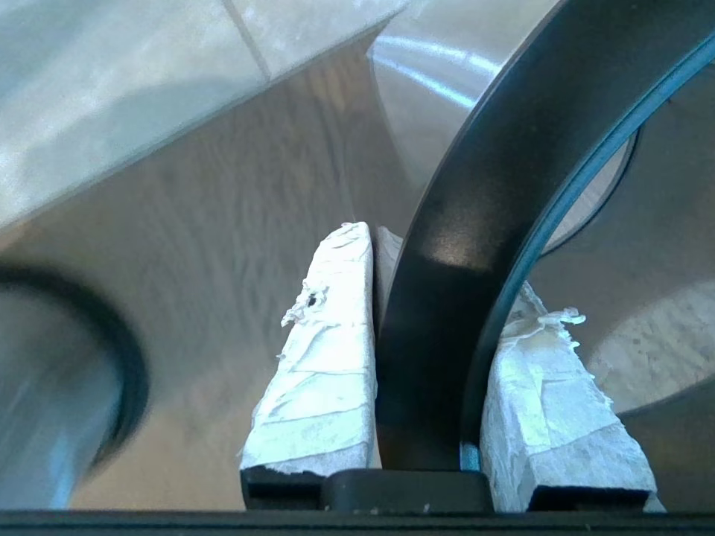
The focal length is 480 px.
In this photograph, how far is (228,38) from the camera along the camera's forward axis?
486 millimetres

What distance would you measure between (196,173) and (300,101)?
0.424ft

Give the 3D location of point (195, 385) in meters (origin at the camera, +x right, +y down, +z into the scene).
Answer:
(-0.173, 0.127, 0.523)

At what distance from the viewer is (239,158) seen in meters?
0.500

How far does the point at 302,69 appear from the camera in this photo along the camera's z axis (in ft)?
1.640

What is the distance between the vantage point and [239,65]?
490 millimetres

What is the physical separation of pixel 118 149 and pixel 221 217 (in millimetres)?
117

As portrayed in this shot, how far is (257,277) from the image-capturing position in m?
0.517

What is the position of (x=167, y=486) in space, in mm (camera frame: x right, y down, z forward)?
(-208, 239, 532)

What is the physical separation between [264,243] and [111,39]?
0.241m

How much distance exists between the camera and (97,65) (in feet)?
1.538

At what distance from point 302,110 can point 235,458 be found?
1.265 ft

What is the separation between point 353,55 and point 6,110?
1.102 ft

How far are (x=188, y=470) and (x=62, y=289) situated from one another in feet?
0.760

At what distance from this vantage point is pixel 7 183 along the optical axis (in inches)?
18.50

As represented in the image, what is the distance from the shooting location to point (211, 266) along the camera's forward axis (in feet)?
1.670

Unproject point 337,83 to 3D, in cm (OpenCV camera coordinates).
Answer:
(-2.1, -19.3, 50.5)

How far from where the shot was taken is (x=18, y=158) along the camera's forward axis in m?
0.468
